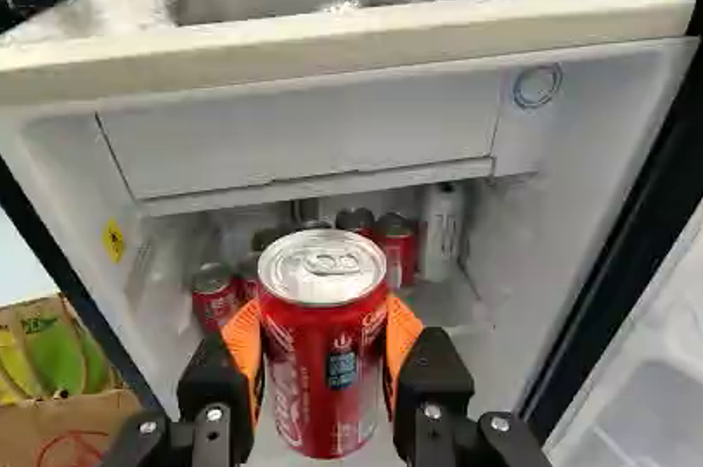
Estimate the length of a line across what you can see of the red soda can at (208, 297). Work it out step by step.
True span ≈ 5.5 cm
Edge pixels: (192, 301), (236, 291)
Span in pixels = √((236 - 192)² + (301 - 291)²) = 45 px
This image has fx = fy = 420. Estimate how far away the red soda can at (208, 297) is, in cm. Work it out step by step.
Distance = focal length × true span / span in pixels = 420 × 5.5 / 45 = 51.3 cm
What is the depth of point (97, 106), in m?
0.23
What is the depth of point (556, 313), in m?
0.41
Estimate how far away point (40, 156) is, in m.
0.26
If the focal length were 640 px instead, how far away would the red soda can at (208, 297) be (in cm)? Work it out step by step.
Distance = focal length × true span / span in pixels = 640 × 5.5 / 45 = 78.2 cm
